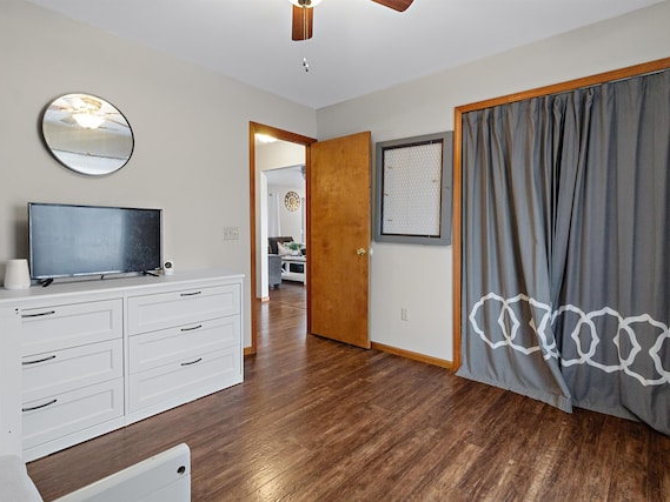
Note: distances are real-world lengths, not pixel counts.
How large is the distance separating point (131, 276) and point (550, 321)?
2892 millimetres

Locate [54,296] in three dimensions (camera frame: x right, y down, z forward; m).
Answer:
(-1.44, 0.24, 1.84)

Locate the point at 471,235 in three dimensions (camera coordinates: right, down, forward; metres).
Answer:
(1.07, -0.12, 2.91)

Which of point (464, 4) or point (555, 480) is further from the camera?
point (464, 4)

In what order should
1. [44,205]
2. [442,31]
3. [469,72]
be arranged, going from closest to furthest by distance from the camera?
[44,205] → [442,31] → [469,72]

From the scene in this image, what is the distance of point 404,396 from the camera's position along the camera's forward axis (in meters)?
2.59

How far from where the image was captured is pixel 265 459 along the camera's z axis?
1867mm

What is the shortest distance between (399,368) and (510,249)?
1.31 meters

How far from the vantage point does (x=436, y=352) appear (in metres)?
3.19

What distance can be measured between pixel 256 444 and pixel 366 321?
5.81 ft

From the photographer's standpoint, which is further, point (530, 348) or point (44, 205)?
point (530, 348)

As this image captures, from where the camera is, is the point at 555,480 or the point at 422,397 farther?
the point at 422,397

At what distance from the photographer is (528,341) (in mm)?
2662

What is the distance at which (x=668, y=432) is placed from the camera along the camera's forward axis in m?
2.09

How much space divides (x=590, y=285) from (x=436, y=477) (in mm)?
1581

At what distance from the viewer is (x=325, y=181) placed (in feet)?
12.5

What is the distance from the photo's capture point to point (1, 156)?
6.69 feet

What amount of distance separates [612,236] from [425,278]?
1343mm

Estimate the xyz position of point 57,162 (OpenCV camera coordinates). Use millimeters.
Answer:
(-1733, -550, 2243)

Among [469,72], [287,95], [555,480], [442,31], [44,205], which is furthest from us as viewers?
[287,95]

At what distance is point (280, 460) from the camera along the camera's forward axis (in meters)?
1.86

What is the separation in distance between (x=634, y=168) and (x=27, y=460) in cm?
366

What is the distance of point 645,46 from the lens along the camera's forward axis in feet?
7.26
